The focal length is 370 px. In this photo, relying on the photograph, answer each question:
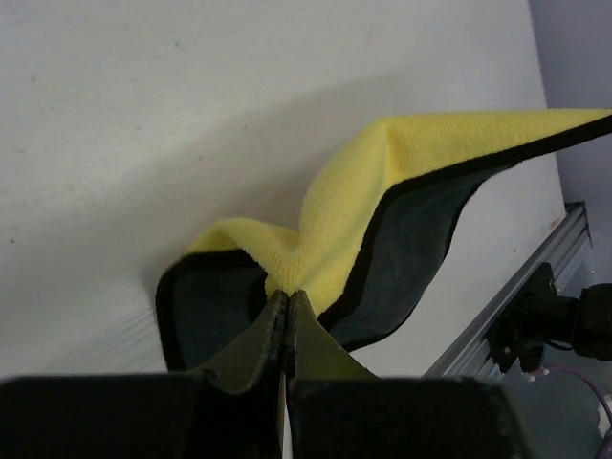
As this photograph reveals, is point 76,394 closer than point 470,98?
Yes

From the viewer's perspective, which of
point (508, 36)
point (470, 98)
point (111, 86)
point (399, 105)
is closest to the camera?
point (111, 86)

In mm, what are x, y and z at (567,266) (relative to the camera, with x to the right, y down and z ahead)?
(456, 60, 659)

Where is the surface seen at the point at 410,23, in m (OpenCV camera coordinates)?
(0.106, -0.224, 0.396)

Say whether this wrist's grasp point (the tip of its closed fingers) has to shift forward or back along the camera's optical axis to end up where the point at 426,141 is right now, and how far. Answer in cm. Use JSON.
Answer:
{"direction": "forward", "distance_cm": 5.2}

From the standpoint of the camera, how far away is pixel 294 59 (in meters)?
0.305

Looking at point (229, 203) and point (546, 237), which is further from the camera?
point (546, 237)

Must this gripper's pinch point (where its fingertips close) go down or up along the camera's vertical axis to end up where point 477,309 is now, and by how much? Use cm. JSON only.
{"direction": "down", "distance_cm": 7.5}

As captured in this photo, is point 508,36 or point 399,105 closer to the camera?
point 399,105

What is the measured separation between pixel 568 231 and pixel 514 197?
0.670 ft

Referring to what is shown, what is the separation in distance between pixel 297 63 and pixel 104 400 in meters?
0.317

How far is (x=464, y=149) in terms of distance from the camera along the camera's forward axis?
191 millimetres

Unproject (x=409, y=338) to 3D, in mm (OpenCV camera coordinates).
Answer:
(104, 112, 397)

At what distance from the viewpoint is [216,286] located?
246 mm

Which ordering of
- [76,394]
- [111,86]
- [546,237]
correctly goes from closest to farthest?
[76,394], [111,86], [546,237]

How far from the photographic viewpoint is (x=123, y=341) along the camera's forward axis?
230 mm

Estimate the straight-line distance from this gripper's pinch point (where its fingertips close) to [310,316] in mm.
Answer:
38

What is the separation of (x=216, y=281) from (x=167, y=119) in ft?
0.368

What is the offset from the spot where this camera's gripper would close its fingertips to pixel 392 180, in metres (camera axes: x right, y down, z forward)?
(0.053, -0.054, 0.059)

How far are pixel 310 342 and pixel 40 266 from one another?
18.9 cm

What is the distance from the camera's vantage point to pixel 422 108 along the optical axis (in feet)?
1.337

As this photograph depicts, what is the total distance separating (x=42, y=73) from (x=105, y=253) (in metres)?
0.106

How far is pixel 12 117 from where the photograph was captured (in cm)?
19.7

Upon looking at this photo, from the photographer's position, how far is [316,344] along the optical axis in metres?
0.089

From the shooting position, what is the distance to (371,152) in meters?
0.195

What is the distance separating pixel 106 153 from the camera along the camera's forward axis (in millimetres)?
224

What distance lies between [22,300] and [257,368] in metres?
0.193
